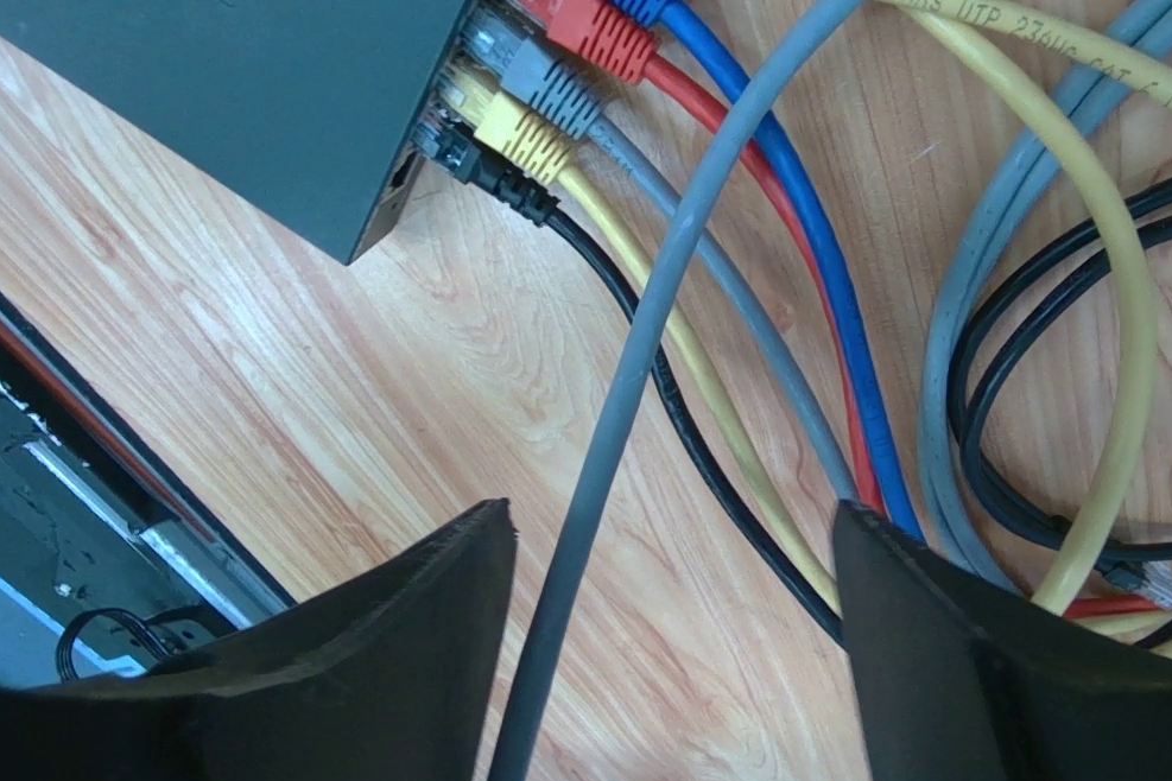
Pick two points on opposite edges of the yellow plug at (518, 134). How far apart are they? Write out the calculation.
Real size: about 3.4 cm
Endpoints: (443, 78), (564, 169)
Size in the image = sqrt((564 - 443)^2 + (169 - 78)^2) = 151 px
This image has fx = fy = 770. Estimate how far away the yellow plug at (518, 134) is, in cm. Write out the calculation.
Distance from the camera = focal length * real size / size in the image = 770 * 3.4 / 151 = 17.3 cm
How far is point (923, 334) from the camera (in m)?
0.212
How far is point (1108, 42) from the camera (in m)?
0.149
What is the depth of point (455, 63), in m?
0.174
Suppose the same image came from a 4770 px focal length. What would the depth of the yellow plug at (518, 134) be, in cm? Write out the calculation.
Distance from the camera = focal length * real size / size in the image = 4770 * 3.4 / 151 = 107.4 cm
